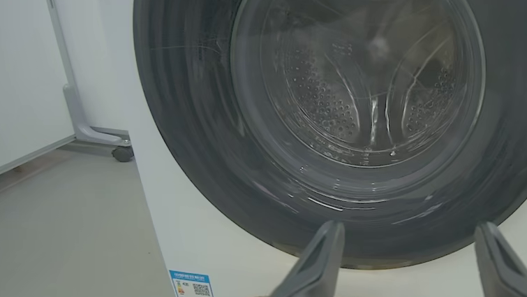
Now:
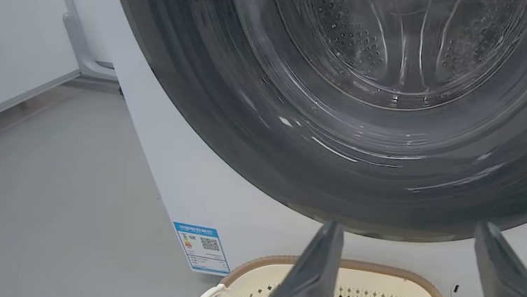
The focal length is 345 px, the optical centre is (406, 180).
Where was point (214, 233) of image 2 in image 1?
[206, 278]
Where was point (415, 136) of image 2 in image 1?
[380, 186]
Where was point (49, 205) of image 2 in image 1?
[43, 261]
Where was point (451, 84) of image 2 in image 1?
[412, 140]
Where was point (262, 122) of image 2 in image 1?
[254, 179]
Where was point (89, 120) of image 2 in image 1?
[81, 181]
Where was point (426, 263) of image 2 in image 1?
out of view
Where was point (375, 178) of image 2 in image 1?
[348, 221]
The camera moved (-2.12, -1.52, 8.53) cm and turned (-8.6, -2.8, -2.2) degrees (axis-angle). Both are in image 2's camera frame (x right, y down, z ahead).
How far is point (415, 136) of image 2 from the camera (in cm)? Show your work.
Same point in image 1: (380, 186)
Lens distortion: small
Without the rotation = (380, 186) rotated by (8.6, 2.8, 2.2) degrees = (398, 133)
Parallax in x = 398 - 415 = -17 px
Pixels from centre = 398 - 406 = -8 px
Depth = (focal length * move right - pixels from centre * move ahead) / parallax = (345 * (-2.12) - (-8) * 8.53) / (-17) = (-731.4 - (-68.24)) / (-17) = -663.16 / (-17) = 39.0 cm
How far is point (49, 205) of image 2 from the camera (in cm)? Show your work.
Same point in image 1: (43, 261)
Lens distortion: too large to triangulate
Estimated depth ~ 66.6 cm
